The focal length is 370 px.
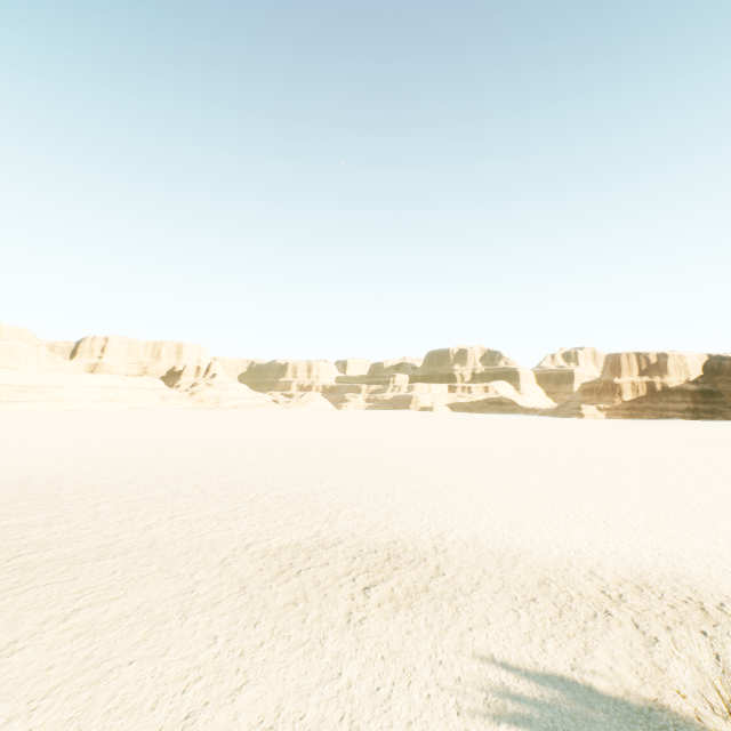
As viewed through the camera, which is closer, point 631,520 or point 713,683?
point 713,683

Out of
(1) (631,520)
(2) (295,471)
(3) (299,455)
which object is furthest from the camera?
(3) (299,455)

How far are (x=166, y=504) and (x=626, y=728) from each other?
13282 millimetres

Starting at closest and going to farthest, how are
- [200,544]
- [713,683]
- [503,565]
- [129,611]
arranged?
[713,683] → [129,611] → [503,565] → [200,544]

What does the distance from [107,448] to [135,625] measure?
80.0 feet

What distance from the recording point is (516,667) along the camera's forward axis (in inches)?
209

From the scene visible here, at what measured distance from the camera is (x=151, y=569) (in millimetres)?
8094

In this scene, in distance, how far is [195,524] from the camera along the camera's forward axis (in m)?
10.9

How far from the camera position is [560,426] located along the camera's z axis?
57000 mm

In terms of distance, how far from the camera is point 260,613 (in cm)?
651

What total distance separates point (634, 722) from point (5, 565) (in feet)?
38.9

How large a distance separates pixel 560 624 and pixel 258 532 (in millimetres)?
7575

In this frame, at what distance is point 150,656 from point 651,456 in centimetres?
3237

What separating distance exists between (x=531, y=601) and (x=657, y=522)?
795cm

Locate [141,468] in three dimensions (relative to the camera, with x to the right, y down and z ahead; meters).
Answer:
(-11.62, 5.35, 18.92)

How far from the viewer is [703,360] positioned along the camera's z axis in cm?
7862

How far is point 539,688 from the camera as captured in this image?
16.2 feet

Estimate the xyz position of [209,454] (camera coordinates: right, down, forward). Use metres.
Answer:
(-10.29, 5.84, 24.12)

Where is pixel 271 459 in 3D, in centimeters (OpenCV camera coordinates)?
(-577, 577, 2238)

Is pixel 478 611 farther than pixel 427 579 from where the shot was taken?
No

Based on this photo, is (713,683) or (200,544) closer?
(713,683)

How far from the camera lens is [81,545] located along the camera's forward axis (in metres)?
9.30

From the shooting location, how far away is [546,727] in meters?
4.36
